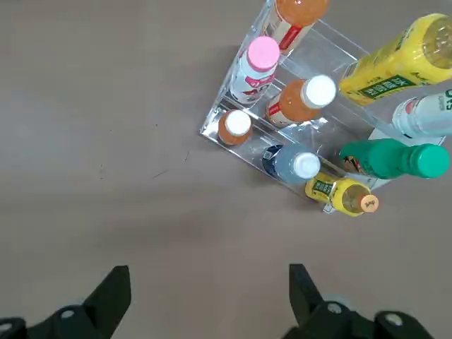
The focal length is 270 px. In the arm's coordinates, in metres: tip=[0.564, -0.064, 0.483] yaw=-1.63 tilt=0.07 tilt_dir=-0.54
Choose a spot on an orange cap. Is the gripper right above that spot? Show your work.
Orange cap: at (369, 203)
Where the gripper would land: (217, 182)
Offset right in the image: about 0.238 m
Offset up in the image: about -0.015 m
Image right, in the arm's axes = (cos(yaw), sin(yaw)) = (cos(-1.63), sin(-1.63)) = (-0.059, -0.998)
Image up, in the arm's axes = (-sin(yaw), cos(yaw)) = (0.998, -0.059)
Move = offset right * image right + offset up * image up = 0.238 * (-0.059, -0.998) + (-0.015) * (0.998, -0.059) = (-0.029, -0.237) m
Goal = tip + move = (0.564, -0.064) + (-0.029, -0.237) = (0.535, -0.301) m
Length of the move = sqrt((-0.029)^2 + (-0.237)^2) = 0.239 m
Lined up (within 0.02 m)? 0.239 >= 0.02, so no
